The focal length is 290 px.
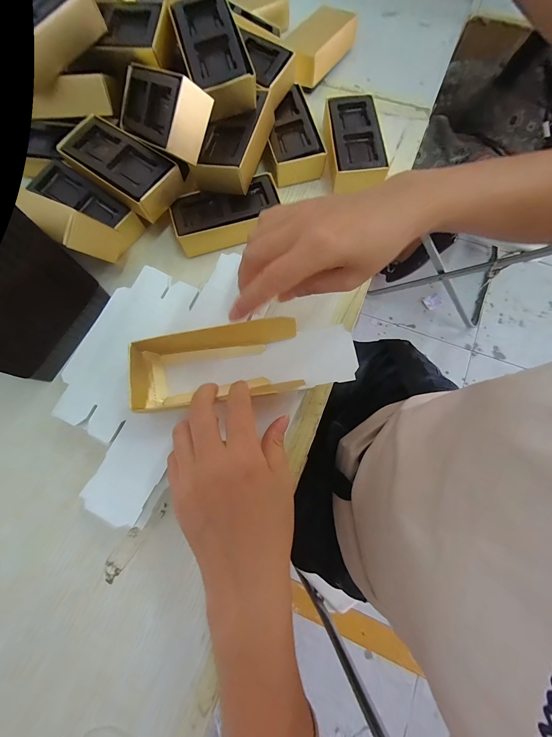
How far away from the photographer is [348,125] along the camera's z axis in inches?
13.06

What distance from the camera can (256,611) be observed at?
6.22 inches

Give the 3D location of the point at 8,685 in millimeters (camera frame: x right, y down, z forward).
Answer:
(-208, 246, 225)

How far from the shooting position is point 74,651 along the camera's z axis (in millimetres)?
231

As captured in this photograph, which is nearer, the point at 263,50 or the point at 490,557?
the point at 490,557

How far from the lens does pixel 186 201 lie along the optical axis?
0.313 metres

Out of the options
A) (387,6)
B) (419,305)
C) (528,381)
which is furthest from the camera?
(419,305)

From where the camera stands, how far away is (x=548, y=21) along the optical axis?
0.393 metres

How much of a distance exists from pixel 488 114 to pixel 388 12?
307 mm

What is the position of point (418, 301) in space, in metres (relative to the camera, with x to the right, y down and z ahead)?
(0.535, -0.250, 1.085)

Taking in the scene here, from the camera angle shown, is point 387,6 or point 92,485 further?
point 387,6

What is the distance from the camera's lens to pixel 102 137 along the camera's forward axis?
11.73 inches

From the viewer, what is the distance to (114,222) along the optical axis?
0.312 meters

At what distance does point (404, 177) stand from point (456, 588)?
25.7cm

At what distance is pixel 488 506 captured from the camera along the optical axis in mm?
183

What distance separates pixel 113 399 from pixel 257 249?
0.591 feet

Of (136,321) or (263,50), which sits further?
(263,50)

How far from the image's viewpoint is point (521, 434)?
0.184m

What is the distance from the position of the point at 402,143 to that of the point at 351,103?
79 millimetres

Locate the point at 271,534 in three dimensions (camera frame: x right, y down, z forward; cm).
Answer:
(-0.3, 9.5, 16.7)

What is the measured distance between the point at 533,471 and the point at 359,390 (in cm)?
28.7

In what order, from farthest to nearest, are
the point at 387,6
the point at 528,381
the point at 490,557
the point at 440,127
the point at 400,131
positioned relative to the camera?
the point at 440,127 > the point at 387,6 > the point at 400,131 > the point at 528,381 > the point at 490,557
